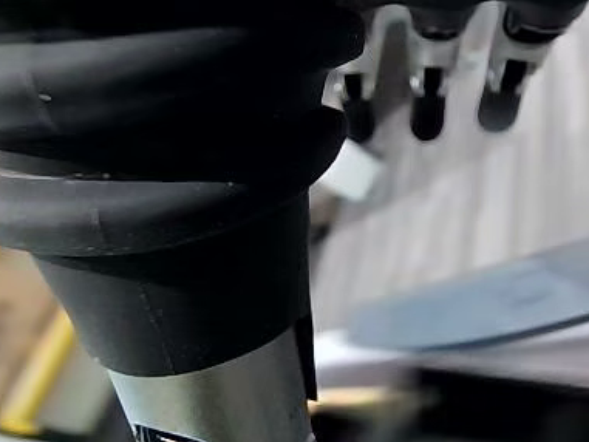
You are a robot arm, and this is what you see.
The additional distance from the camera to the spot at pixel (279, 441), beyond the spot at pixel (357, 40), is 3.1 centimeters.
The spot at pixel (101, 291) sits 7.1 centimeters from the camera.
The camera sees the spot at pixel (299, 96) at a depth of 6.9 centimeters.
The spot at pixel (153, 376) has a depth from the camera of 8.1 centimeters.
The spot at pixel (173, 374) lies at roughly 8.2 centimeters from the camera.
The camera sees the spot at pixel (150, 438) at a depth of 8.7 centimeters.
